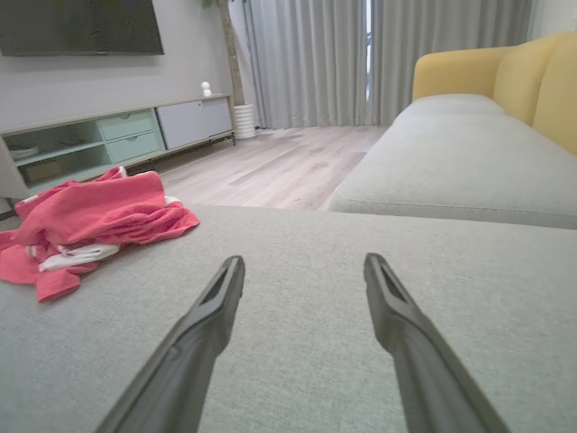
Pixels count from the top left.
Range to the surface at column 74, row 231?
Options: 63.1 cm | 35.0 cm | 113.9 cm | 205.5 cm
35.0 cm
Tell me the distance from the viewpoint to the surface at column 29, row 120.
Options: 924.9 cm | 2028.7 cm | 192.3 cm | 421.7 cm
192.3 cm
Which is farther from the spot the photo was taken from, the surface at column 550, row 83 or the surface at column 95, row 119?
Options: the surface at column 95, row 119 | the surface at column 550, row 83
the surface at column 95, row 119
